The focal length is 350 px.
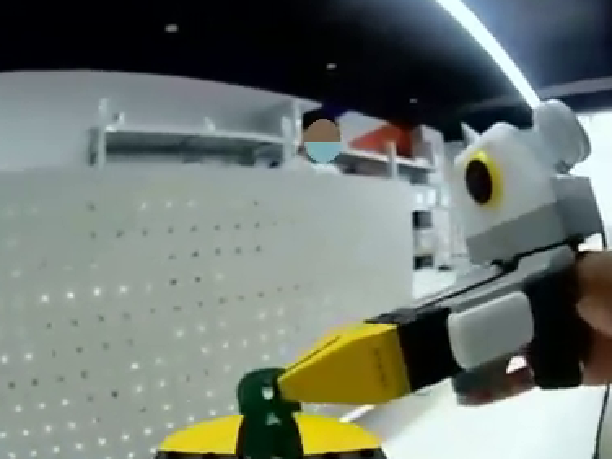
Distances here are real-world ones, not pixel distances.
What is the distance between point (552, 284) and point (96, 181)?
0.334m

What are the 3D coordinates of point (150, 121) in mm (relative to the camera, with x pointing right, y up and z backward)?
(-1312, 960, -2673)

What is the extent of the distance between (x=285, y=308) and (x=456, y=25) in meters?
3.379

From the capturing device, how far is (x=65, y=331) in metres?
0.245

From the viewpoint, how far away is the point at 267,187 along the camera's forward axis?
397mm

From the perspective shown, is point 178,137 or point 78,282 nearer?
point 78,282

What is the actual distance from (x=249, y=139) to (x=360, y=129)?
2.128 metres

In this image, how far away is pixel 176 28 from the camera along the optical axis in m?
2.222

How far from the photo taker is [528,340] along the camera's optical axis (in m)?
0.099

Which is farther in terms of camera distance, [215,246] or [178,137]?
[178,137]

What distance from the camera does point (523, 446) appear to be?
329mm

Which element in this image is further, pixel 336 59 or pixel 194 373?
pixel 336 59

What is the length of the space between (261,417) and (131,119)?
9.922 ft

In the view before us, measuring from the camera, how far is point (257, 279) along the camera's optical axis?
0.383 m

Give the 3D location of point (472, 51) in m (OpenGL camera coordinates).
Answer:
(1.851, 1.931, -3.080)

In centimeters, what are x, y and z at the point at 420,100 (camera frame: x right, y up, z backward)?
(154.3, 170.7, -418.4)

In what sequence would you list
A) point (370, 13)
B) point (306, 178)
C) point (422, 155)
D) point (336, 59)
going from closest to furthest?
point (306, 178) < point (370, 13) < point (336, 59) < point (422, 155)

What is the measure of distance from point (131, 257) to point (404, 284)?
444 mm

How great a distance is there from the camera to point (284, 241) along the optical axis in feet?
1.342

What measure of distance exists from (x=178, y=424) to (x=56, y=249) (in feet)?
0.720

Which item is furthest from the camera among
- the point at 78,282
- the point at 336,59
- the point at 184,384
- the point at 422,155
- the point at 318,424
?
the point at 422,155

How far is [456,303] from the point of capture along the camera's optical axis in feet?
0.354

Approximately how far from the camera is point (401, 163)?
4.156 meters
